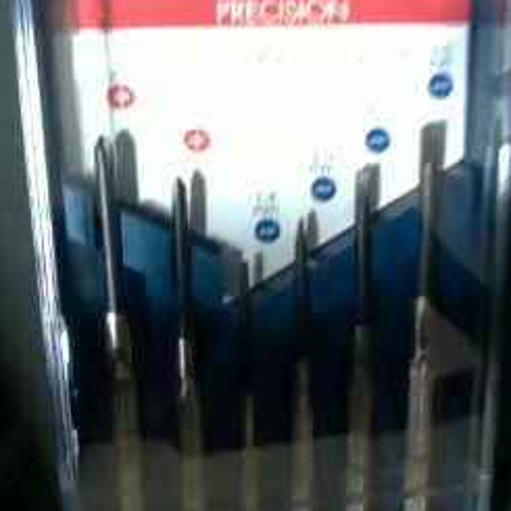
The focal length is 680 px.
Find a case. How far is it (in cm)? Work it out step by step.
Pixel: (270, 84)
Opposite edges: (38, 278), (503, 278)
Size in the image = 503 - 38 = 465 px
Real size ≈ 8.1 cm
Distance = focal length × real size / size in the image = 680 × 8.1 / 465 = 11.8 cm
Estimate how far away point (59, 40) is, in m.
0.104
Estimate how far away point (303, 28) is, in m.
0.108
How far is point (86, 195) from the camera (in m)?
0.109
